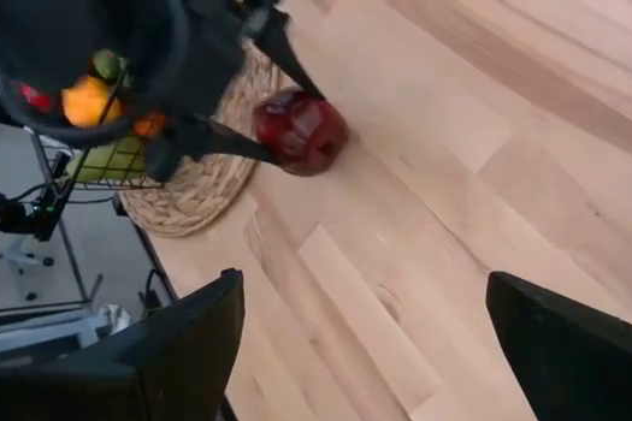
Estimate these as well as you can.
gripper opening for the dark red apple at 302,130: 8cm
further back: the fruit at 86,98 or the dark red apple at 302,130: the fruit
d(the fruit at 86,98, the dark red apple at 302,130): 27cm
